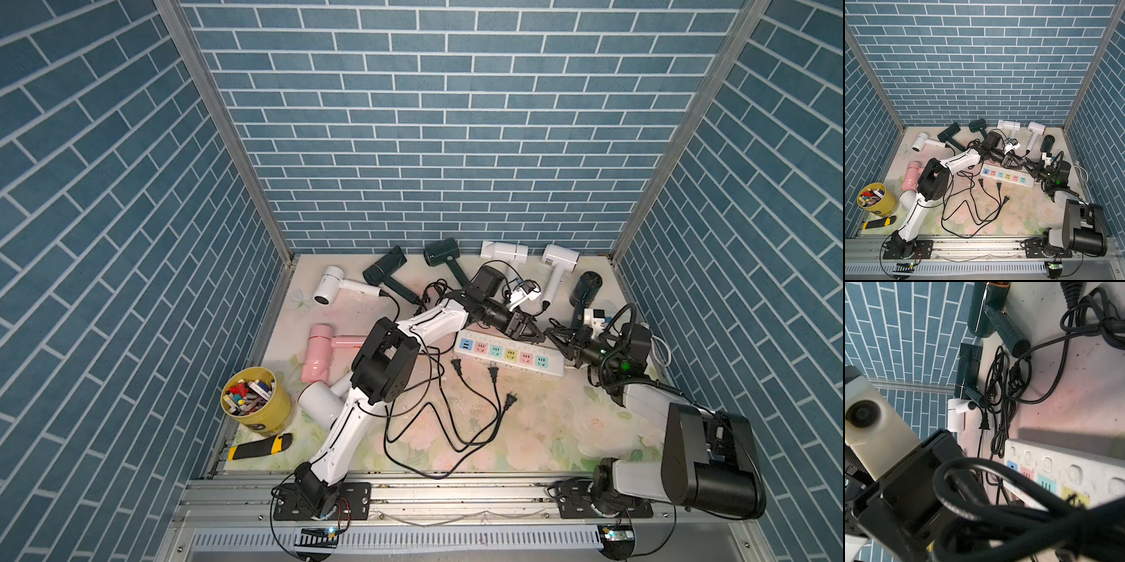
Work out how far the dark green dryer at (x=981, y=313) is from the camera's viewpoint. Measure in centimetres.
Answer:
43.9 centimeters
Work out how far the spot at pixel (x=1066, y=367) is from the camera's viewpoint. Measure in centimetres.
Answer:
26.0 centimeters
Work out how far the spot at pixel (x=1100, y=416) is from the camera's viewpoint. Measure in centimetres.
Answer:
21.4 centimeters
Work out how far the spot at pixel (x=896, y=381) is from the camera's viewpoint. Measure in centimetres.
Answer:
87.9 centimeters
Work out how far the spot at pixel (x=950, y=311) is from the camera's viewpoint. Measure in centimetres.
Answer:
53.3 centimeters
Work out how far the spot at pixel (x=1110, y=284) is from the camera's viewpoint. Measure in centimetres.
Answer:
21.0 centimeters
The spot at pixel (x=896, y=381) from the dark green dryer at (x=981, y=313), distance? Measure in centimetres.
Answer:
60.7 centimeters
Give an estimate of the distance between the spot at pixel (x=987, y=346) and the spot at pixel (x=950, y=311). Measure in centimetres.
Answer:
14.1 centimeters
